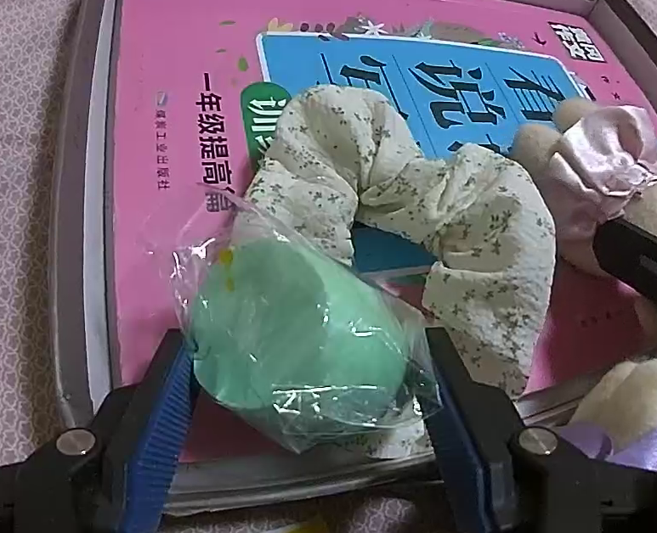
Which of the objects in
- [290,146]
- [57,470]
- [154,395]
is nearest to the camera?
[57,470]

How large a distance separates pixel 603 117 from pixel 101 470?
0.191 m

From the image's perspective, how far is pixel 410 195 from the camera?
0.149 meters

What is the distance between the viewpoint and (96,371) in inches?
4.70

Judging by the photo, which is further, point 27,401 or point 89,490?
point 27,401

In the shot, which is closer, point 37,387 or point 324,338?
point 324,338

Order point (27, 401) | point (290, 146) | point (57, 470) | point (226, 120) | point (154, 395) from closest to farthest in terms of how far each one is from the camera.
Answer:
point (57, 470) → point (154, 395) → point (27, 401) → point (290, 146) → point (226, 120)

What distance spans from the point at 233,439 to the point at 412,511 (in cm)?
5.3

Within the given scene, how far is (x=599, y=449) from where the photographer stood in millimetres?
89

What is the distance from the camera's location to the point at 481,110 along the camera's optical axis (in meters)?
0.212

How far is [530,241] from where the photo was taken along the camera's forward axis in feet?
0.440

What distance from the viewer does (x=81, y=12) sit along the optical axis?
14.9 centimetres

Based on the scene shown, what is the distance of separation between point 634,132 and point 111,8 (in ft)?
0.699

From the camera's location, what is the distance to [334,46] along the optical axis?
0.683 feet

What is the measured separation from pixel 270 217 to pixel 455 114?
0.109 meters

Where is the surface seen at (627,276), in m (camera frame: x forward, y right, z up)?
(0.156, 0.101, -0.006)

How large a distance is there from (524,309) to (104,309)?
0.113 meters

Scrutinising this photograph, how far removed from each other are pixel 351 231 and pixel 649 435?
106 mm

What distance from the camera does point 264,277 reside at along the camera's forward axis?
0.108 meters

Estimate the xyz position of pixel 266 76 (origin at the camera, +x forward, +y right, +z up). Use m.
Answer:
(0.190, -0.024, 0.073)

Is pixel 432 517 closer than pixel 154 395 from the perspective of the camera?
No

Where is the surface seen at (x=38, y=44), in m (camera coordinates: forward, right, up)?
(0.167, -0.113, 0.084)

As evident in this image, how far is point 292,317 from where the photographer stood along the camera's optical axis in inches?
4.11
